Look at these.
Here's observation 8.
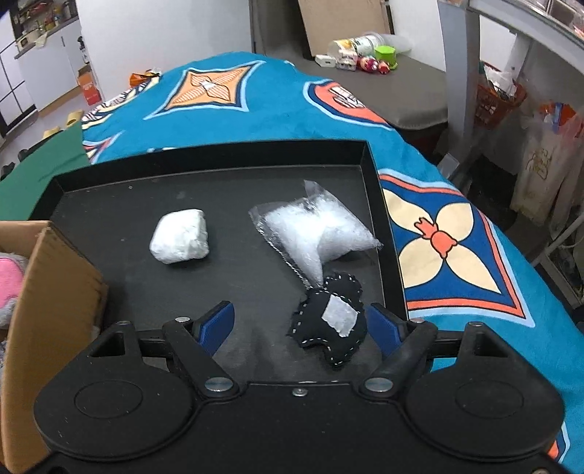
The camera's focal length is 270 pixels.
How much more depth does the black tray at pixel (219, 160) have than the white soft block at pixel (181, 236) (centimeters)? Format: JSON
{"result_cm": 6.5}
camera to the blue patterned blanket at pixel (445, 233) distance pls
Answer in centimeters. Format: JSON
{"result_cm": 22.9}
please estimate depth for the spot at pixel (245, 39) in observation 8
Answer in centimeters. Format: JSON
{"result_cm": 126.6}
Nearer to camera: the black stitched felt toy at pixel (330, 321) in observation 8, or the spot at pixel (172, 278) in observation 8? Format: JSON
{"result": "black stitched felt toy at pixel (330, 321) in observation 8"}
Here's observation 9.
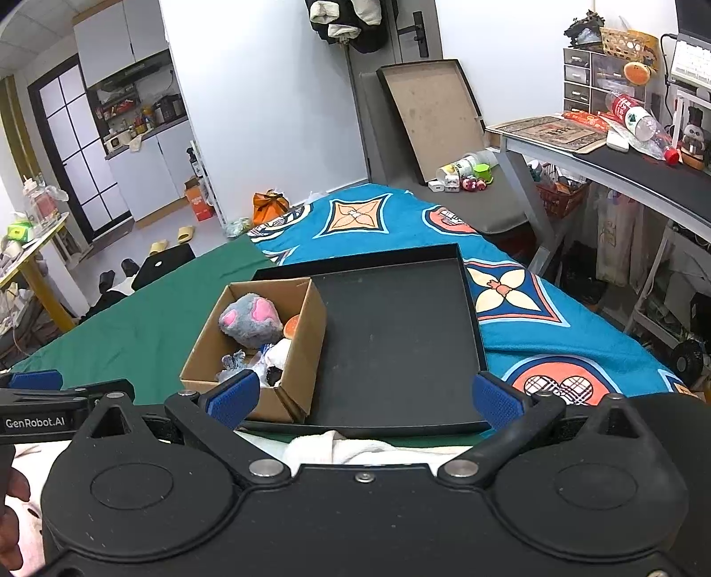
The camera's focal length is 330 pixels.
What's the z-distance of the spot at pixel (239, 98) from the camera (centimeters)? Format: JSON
{"result_cm": 139.5}
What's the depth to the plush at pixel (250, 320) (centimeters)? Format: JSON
{"result_cm": 46.2}
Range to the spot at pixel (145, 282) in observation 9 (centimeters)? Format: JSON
{"result_cm": 124.3}
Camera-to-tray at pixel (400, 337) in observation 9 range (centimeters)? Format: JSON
{"result_cm": 49.6}
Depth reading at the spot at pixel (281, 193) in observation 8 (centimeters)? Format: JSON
{"result_cm": 25.1}
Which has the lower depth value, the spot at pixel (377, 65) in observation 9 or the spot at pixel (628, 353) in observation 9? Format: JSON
{"result": "spot at pixel (628, 353) in observation 9"}
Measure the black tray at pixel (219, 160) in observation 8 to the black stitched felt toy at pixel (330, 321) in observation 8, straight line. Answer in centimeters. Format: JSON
{"result_cm": 19.1}
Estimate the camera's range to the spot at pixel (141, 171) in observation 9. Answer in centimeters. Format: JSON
{"result_cm": 219.3}
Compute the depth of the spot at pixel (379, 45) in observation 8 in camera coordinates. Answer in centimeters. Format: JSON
{"result_cm": 53.8}
